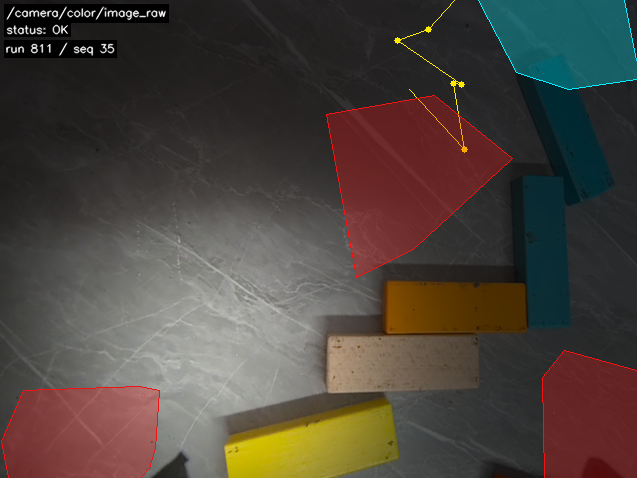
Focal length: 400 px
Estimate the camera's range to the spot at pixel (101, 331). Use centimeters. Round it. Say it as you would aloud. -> twenty-three centimetres
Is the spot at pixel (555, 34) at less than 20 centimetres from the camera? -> no
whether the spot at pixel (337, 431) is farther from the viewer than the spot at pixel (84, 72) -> no
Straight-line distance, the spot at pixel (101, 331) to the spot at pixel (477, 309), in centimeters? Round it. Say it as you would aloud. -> twenty centimetres
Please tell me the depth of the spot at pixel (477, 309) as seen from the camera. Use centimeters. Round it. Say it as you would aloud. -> twenty-two centimetres
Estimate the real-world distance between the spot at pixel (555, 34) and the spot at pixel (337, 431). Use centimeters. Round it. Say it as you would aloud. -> twenty-eight centimetres
